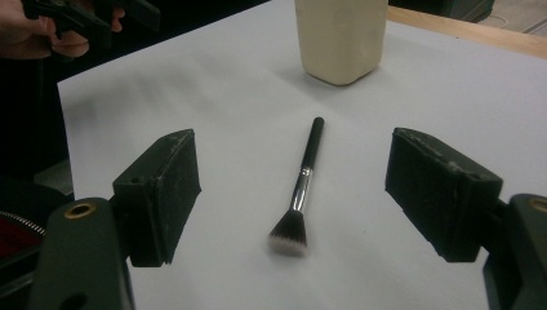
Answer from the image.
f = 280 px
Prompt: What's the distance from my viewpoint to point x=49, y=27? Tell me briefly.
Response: The camera sees point x=49, y=27 at a depth of 32.2 cm.

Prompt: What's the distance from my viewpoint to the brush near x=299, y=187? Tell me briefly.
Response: The camera sees the brush near x=299, y=187 at a depth of 22.8 cm.

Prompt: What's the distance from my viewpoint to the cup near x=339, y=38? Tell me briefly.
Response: The camera sees the cup near x=339, y=38 at a depth of 29.2 cm.

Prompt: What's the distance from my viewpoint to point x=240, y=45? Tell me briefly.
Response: The camera sees point x=240, y=45 at a depth of 48.3 cm.

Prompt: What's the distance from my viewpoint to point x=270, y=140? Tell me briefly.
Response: The camera sees point x=270, y=140 at a depth of 28.9 cm.

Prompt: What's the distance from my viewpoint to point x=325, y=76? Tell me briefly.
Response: The camera sees point x=325, y=76 at a depth of 33.8 cm.

